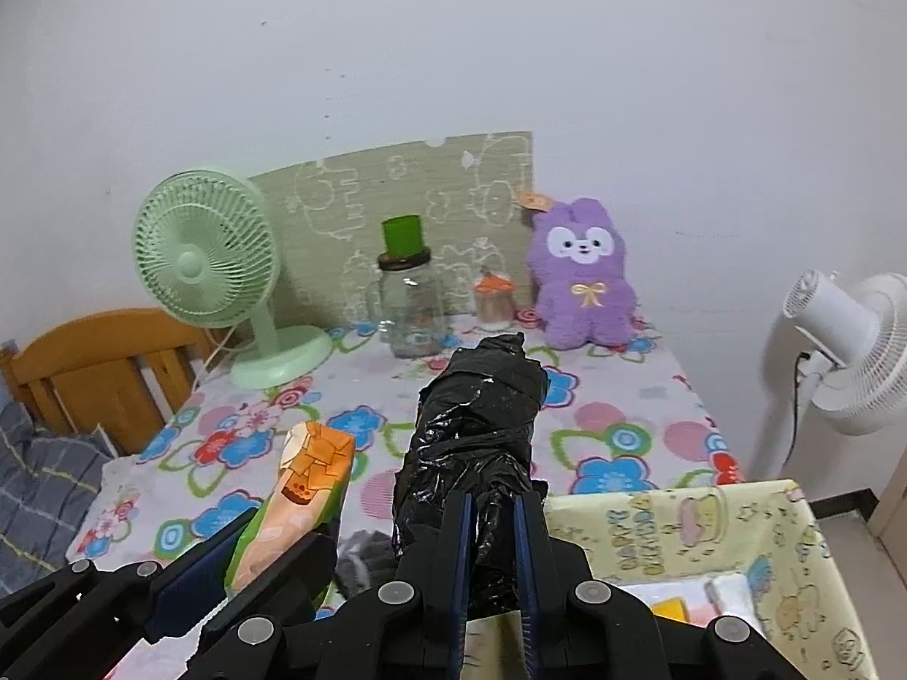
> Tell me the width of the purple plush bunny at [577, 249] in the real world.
118 mm
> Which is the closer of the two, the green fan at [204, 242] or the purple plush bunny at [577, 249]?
the green fan
